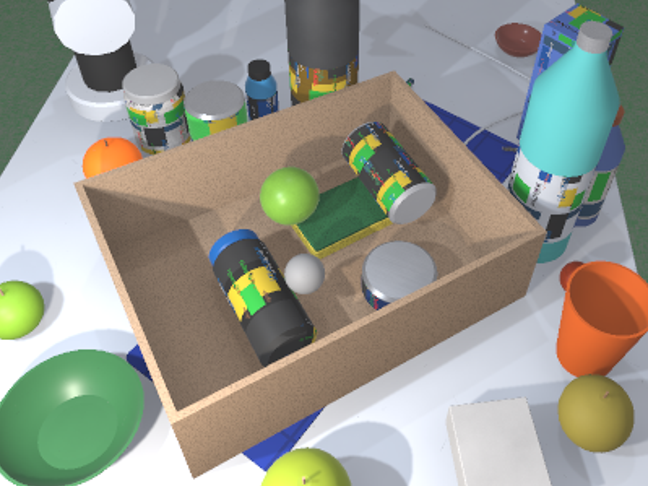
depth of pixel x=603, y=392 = 26.4 inches
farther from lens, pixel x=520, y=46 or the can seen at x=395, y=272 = Pixel x=520, y=46
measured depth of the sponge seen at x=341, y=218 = 33.5 inches
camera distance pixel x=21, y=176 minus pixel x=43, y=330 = 5.4 inches
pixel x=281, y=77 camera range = 41.7 inches
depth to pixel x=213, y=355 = 30.6 inches
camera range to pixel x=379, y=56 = 42.9 inches
